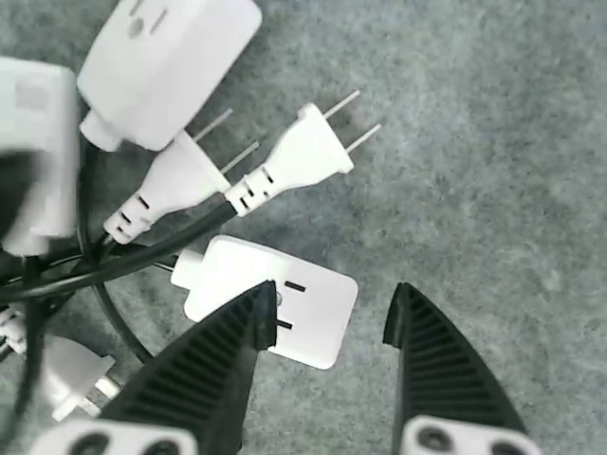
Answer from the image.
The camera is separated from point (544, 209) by 6.1 in.
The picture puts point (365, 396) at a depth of 6.6 in.
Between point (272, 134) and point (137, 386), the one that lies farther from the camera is point (272, 134).
